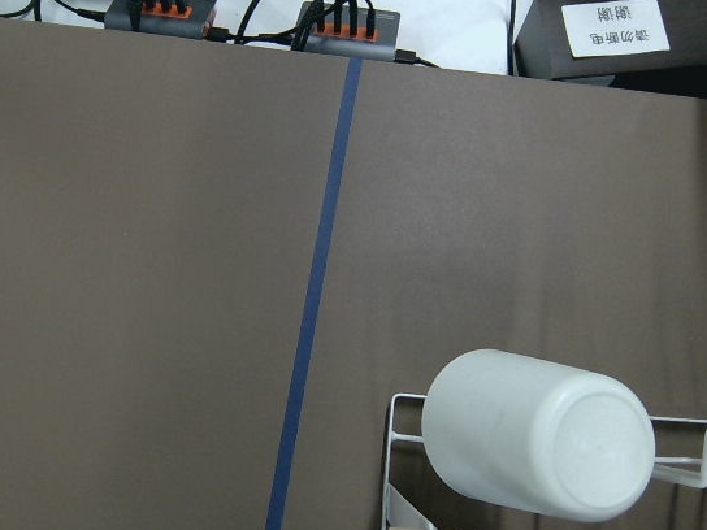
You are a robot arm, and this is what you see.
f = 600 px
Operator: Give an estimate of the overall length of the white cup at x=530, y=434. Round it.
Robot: Approximately 4 inches
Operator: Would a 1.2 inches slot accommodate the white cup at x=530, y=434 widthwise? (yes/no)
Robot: No
